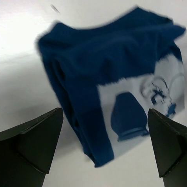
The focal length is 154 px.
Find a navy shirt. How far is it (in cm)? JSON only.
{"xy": [105, 66], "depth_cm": 20.2}
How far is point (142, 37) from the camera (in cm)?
21.3
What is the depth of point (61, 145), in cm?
23.8
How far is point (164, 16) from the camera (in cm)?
28.8
